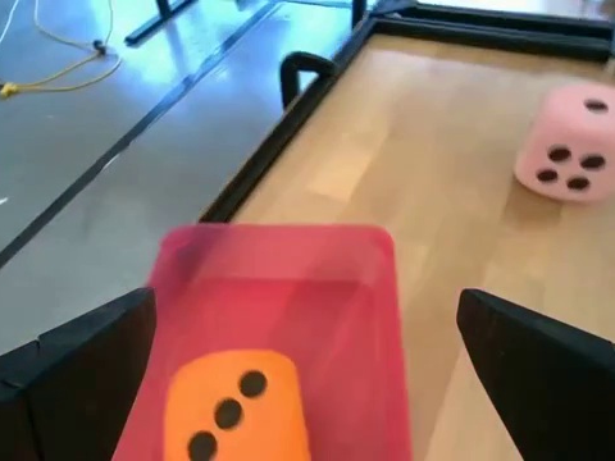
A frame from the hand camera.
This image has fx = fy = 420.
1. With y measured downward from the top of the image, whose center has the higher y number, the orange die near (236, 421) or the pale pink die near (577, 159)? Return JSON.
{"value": "the orange die"}
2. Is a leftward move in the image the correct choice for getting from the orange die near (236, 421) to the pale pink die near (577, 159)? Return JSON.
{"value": "no"}
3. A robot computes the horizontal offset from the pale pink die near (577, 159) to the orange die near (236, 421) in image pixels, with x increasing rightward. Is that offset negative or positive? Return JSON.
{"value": "negative"}
